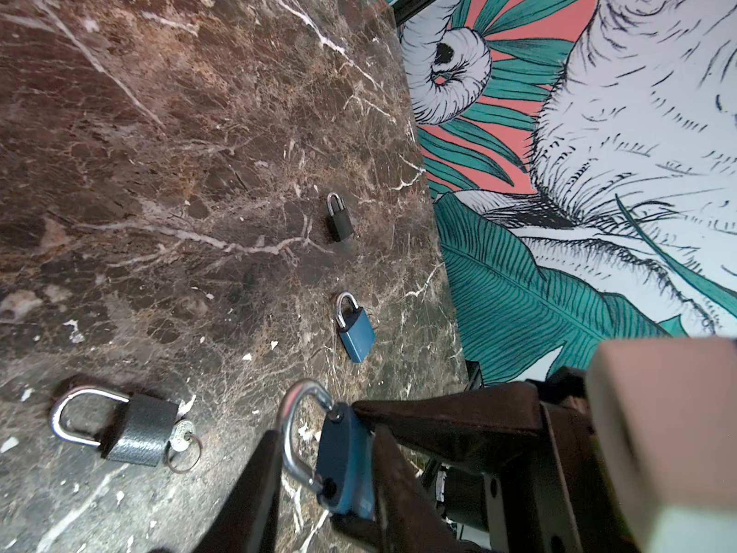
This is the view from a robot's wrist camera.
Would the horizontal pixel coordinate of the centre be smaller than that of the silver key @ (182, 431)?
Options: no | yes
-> no
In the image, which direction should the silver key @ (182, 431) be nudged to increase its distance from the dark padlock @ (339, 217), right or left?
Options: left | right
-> left
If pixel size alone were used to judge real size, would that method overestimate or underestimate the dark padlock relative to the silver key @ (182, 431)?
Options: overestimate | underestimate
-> underestimate
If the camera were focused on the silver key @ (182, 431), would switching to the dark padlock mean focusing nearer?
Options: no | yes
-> no
